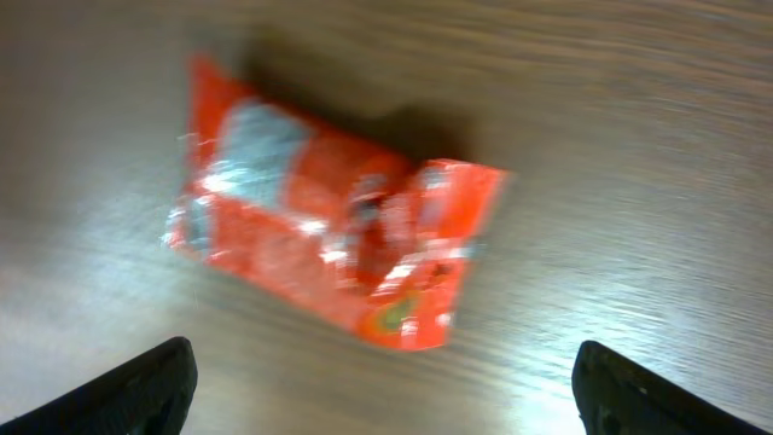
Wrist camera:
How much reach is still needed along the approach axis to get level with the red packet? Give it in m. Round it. 0.08
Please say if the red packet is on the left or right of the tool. left
